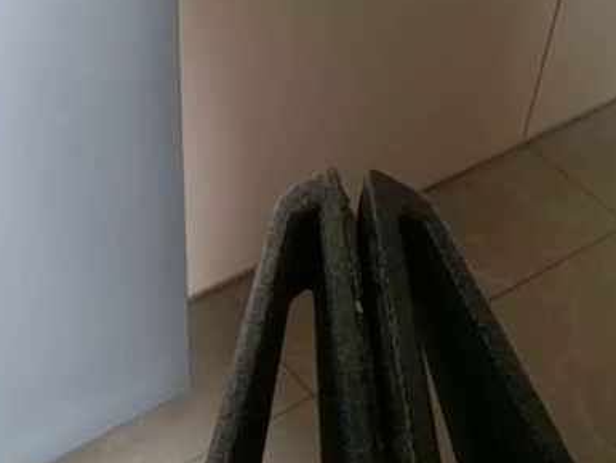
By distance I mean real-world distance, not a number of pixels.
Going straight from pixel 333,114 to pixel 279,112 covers 0.09 m.
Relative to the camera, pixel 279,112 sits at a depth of 1.22 m.
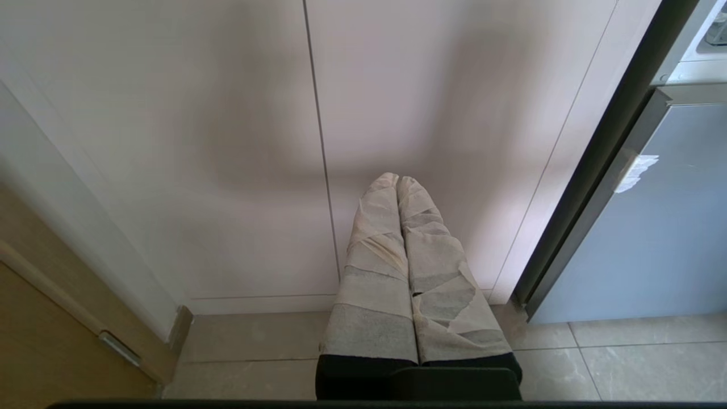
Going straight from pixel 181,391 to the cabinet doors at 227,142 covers 0.80 m.
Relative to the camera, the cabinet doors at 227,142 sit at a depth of 0.69 m.
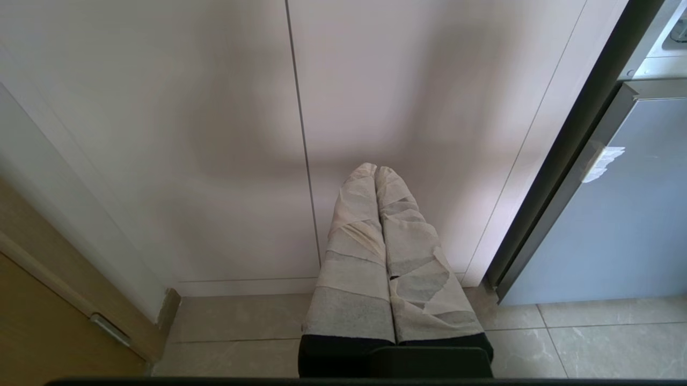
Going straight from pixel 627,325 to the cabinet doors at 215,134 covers 1.33 m.
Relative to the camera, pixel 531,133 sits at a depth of 0.72 m.
